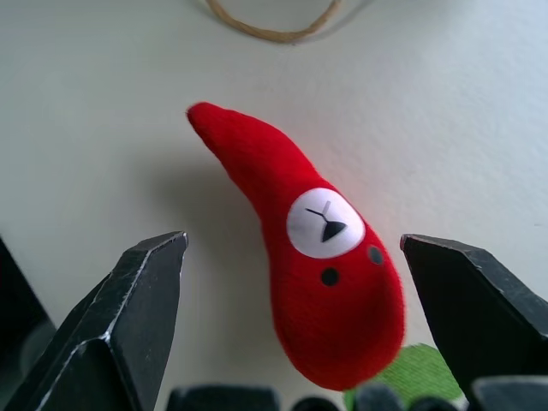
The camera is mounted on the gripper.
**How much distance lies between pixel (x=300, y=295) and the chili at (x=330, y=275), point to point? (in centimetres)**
about 1.1 cm

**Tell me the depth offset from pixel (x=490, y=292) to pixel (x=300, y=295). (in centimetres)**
about 3.3 cm

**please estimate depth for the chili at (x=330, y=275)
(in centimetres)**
about 9.9 cm

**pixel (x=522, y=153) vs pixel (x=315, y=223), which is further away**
pixel (x=522, y=153)

